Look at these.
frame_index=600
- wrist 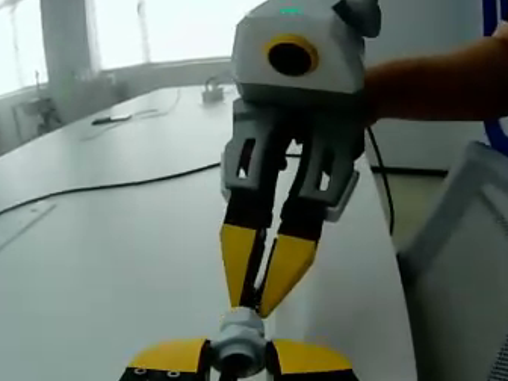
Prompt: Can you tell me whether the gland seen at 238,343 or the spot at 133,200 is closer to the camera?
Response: gland seen at 238,343

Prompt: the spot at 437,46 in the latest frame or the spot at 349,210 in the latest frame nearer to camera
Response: spot at 349,210 in the latest frame

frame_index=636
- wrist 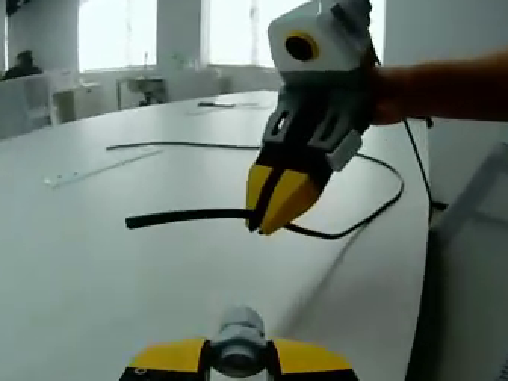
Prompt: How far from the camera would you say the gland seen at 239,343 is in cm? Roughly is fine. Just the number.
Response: 11

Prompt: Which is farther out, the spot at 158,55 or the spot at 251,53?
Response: spot at 158,55

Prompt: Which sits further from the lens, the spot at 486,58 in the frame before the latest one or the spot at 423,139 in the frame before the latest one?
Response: spot at 423,139 in the frame before the latest one

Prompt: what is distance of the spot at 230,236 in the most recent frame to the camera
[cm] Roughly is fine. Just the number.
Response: 39

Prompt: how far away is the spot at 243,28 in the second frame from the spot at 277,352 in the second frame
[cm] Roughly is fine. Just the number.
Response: 313

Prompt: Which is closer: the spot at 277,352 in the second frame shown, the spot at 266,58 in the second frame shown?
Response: spot at 277,352 in the second frame shown

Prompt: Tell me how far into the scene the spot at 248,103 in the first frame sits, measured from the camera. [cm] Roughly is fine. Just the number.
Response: 20

